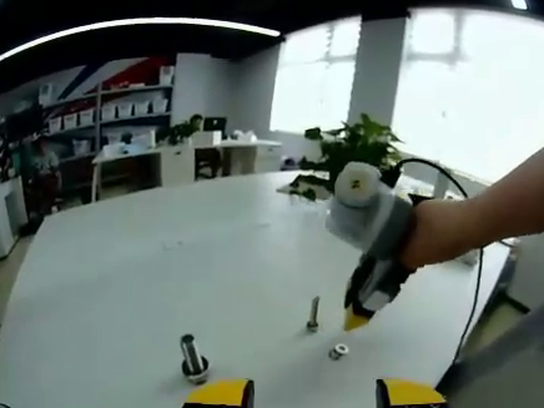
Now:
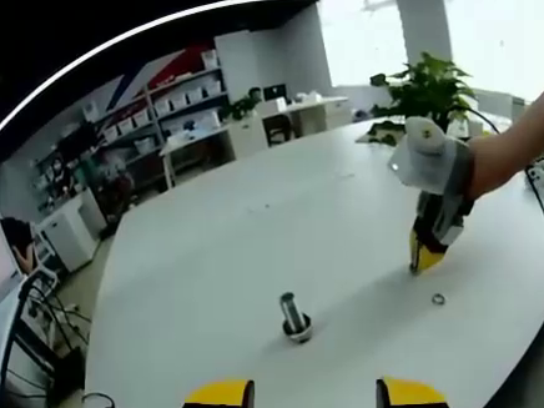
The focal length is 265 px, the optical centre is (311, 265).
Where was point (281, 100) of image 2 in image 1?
[218, 133]
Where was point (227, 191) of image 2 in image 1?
[146, 218]
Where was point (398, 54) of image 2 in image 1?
[340, 111]
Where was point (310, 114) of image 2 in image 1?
[241, 153]
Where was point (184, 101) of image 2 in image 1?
[129, 111]
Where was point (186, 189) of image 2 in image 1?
[109, 205]
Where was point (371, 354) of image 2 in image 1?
[267, 404]
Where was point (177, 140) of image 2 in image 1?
[112, 151]
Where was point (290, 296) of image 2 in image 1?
[190, 338]
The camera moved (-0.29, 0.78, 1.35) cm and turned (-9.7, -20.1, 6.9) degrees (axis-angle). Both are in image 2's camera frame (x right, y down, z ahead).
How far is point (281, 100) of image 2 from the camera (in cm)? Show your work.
Match in image 1: (218, 133)
Lens distortion: too large to triangulate
Depth ≈ 264.1 cm
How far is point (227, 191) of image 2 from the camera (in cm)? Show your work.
Match in image 1: (146, 218)
Lens distortion: too large to triangulate
Depth ≈ 76.9 cm
